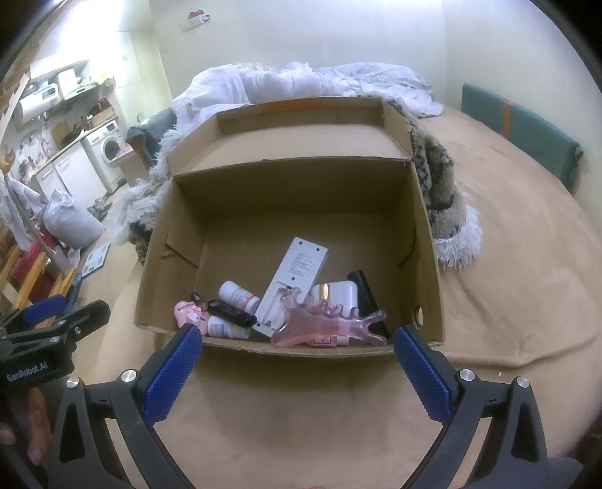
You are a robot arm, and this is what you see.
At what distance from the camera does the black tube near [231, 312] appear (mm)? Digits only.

250

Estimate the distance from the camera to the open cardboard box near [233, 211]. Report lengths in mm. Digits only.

319

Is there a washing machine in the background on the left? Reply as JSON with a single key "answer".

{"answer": "yes"}

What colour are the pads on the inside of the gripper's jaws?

The pads are blue.

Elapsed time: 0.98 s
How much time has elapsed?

0.98 s

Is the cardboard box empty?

No, it holds several items.

